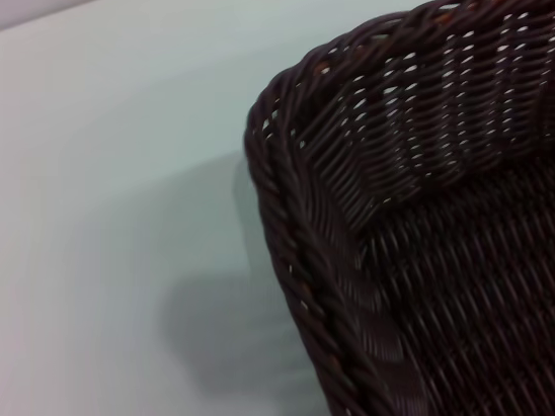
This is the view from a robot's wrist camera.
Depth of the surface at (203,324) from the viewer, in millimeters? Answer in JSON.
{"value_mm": 318}
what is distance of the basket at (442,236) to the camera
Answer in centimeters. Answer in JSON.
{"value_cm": 32.7}
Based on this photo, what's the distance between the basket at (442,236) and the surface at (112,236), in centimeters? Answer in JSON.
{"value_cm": 17.8}
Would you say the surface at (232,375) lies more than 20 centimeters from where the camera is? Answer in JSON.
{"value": true}
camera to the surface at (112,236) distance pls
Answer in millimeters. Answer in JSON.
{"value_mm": 342}
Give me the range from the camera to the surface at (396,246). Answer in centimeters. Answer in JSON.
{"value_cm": 32.5}
